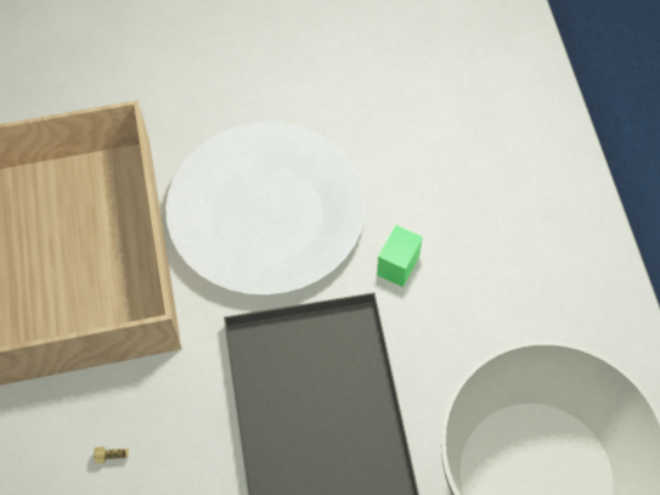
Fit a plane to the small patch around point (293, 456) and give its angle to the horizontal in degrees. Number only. 0
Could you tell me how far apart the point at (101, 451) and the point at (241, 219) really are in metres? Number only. 0.283
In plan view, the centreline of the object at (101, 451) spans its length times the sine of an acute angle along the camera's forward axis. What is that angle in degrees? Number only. 4
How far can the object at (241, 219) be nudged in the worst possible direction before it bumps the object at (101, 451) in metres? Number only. 0.181
